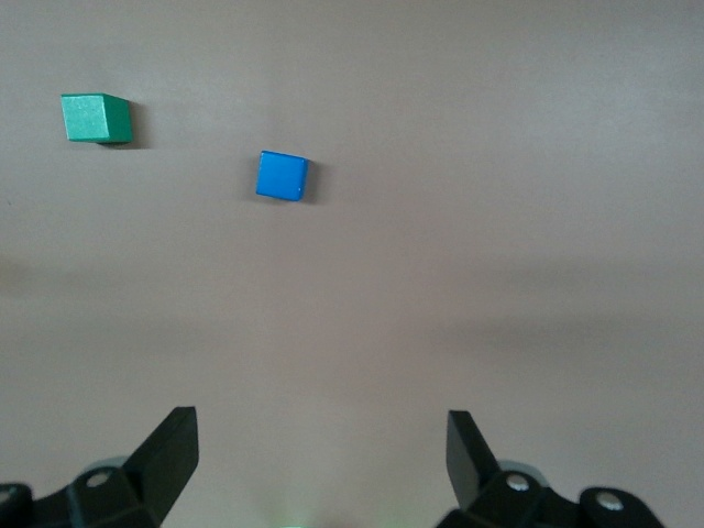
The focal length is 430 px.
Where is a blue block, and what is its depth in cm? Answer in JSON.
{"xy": [282, 176], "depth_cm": 47.5}
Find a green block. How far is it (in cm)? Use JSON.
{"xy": [98, 117], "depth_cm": 46.2}
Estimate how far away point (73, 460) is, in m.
0.615
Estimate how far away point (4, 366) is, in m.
0.584
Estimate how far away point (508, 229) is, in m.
0.532
